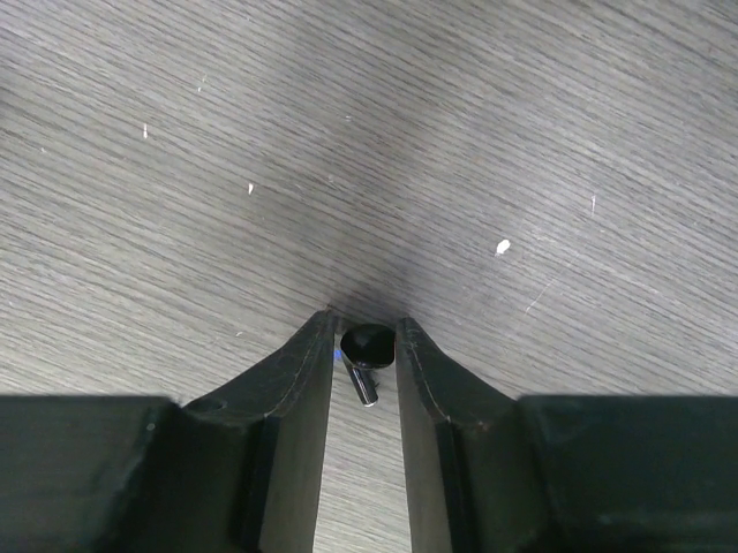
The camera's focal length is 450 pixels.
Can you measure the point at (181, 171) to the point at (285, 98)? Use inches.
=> 1.5 in
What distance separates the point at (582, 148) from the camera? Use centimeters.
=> 13.1 cm
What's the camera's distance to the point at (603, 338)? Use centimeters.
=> 15.0 cm
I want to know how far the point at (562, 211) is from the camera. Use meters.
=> 0.137 m
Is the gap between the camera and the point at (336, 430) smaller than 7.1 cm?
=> no
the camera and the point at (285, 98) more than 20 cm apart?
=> no
